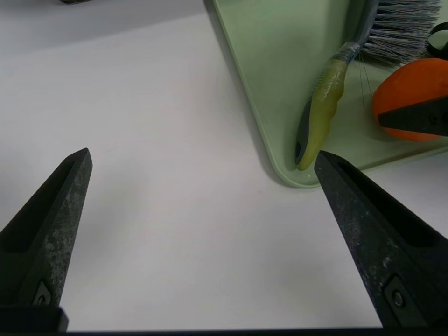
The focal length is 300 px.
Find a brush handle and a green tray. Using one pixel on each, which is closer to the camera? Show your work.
Brush handle: pixel (318, 115), depth: about 28.5 cm
Green tray: pixel (282, 31), depth: about 33.8 cm
Comparison: 28.5 < 33.8
Answer: brush handle
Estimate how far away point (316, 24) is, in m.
0.342
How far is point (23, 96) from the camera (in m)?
0.311
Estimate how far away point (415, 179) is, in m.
0.303
